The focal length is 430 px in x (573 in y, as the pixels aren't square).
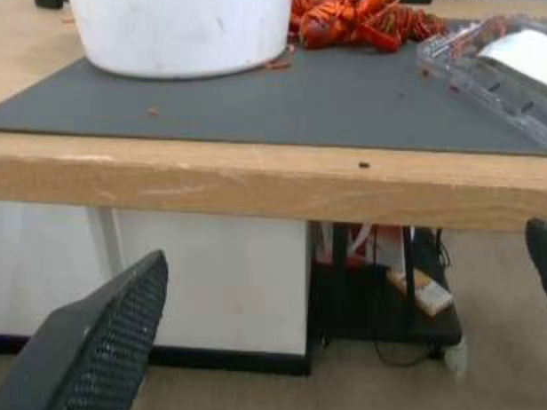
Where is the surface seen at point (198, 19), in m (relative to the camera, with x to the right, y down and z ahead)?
(-0.056, -0.105, 0.335)

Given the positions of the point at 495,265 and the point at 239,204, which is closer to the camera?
the point at 239,204

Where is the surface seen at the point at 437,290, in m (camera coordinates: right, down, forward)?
(0.491, 0.192, 1.255)

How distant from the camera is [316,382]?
115.7cm

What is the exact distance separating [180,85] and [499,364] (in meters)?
1.164

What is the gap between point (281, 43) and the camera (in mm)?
405

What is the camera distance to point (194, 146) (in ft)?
0.857

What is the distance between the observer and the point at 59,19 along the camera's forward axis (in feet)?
1.885

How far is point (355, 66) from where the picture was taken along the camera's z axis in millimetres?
389

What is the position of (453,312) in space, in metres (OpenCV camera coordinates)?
(0.526, 0.236, 1.220)

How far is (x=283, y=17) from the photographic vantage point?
0.392 metres

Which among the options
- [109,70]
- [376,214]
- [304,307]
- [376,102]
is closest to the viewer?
[376,214]

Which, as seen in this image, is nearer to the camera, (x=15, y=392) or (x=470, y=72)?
(x=15, y=392)

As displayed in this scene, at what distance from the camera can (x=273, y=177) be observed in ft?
0.767

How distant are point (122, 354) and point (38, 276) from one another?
4.125 ft

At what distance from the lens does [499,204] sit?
0.717ft

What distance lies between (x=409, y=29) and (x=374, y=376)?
0.871m

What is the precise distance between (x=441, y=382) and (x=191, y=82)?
103.5 centimetres

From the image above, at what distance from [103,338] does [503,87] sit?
28.5 centimetres

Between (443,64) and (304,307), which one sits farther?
(304,307)

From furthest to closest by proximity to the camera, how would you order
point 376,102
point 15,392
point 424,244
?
point 424,244 > point 376,102 > point 15,392

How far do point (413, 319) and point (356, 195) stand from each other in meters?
1.065

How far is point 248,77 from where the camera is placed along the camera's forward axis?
1.188 ft
